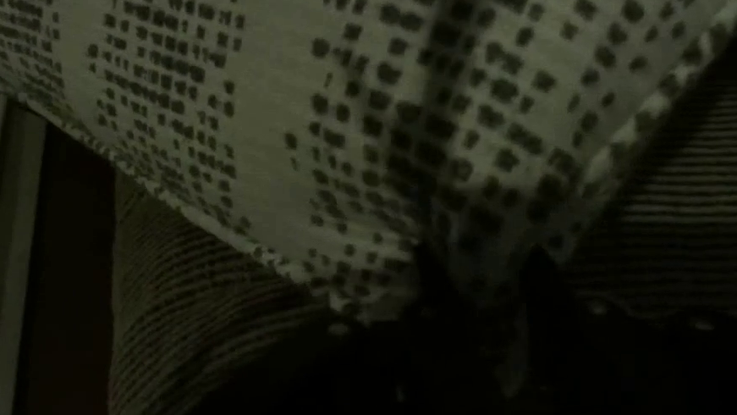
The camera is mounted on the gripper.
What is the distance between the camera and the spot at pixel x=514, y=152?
14.4 cm
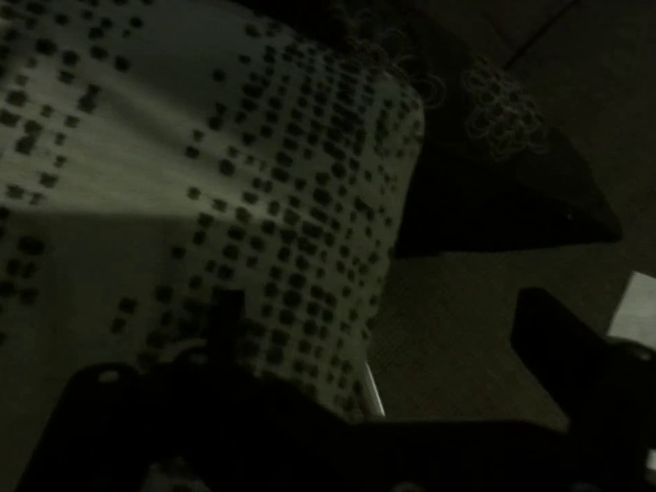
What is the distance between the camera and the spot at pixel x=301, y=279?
16.1 cm
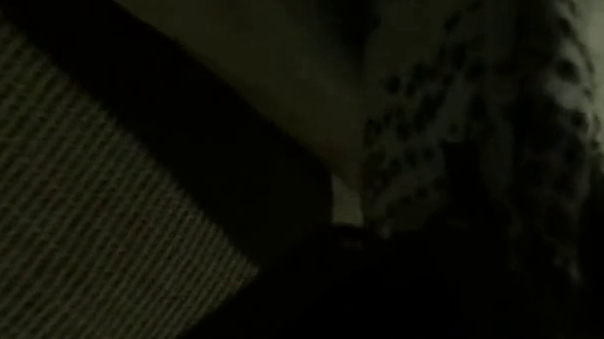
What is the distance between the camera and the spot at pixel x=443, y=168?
15.3 cm
